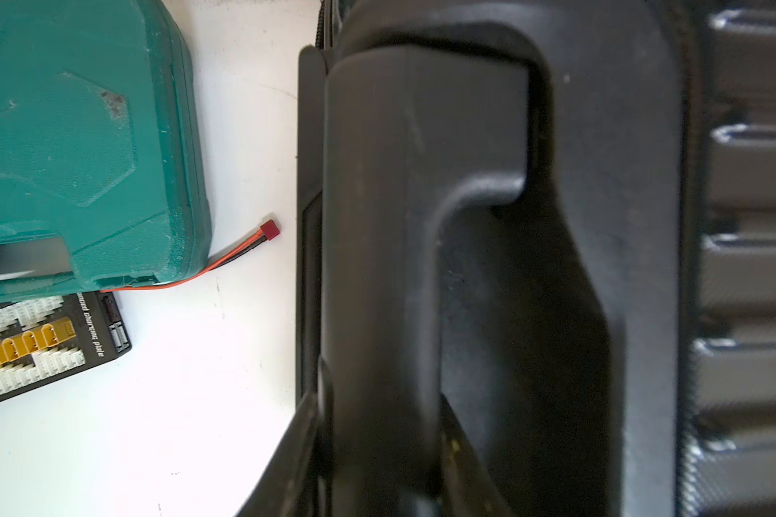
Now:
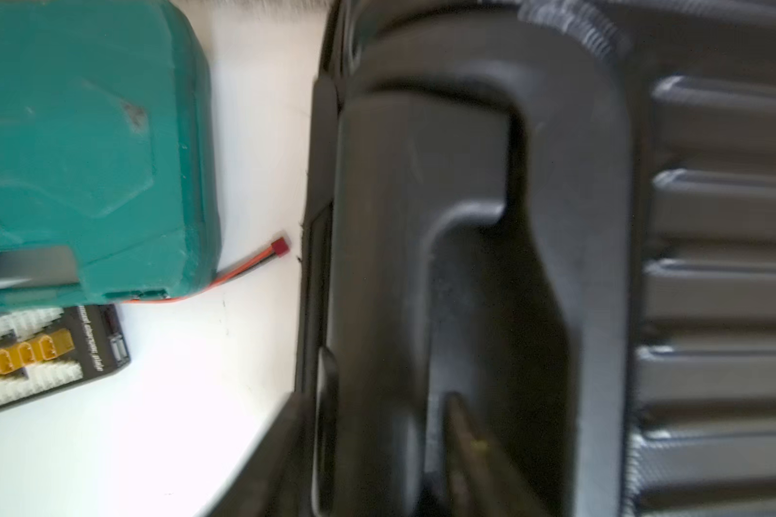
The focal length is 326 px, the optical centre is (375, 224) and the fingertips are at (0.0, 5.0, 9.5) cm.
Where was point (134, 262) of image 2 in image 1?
[121, 248]
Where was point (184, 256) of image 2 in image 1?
[169, 240]
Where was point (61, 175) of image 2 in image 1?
[47, 166]
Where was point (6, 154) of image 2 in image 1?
out of view
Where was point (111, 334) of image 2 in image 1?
[110, 320]
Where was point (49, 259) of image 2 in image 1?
[48, 251]
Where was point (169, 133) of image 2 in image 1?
[148, 117]
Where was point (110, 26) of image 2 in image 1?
[85, 14]
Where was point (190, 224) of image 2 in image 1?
[174, 208]
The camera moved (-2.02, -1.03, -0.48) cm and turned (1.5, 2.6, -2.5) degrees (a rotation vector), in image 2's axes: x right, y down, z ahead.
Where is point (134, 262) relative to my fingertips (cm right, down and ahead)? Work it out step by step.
Match in image 1: (121, 248)
Lens distortion: small
Without the rotation = (121, 248) rotated by (-1.5, -2.6, 2.5) degrees = (95, 246)
Shift in x = 95 - 134 = -39 px
Pixels from centre = 95 - 375 = -280 px
Depth = (focal length * move right - pixels from centre * move ahead) / shift = (326 * (-2.02) - (-280) * (-0.48)) / (-39) = (-658.52 - 134.4) / (-39) = -792.92 / (-39) = 20.3 cm
Right of the camera: about -15.1 cm
Down from the camera: about 2.2 cm
From the fingertips = (right, down, depth) - fingertips = (-15.1, 2.2, 20.3) - (0.0, 5.0, 9.5) = (-15.1, -2.8, 10.8) cm
Between the fingers? no
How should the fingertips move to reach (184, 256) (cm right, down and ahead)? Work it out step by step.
Match in image 1: (169, 240)
Lens distortion: small
Without the rotation = (169, 240) rotated by (-1.5, -2.6, 2.5) degrees = (147, 240)
Shift in x = 147 - 184 = -37 px
Pixels from centre = 147 - 375 = -228 px
Depth = (focal length * move right - pixels from centre * move ahead) / shift = (326 * (-2.02) - (-228) * (-0.48)) / (-37) = (-658.52 - 109.44) / (-37) = -767.96 / (-37) = 20.8 cm
Right of the camera: about -12.3 cm
Down from the camera: about 1.9 cm
From the fingertips = (right, down, depth) - fingertips = (-12.3, 1.9, 20.8) - (0.0, 5.0, 9.5) = (-12.3, -3.1, 11.3) cm
Between the fingers? no
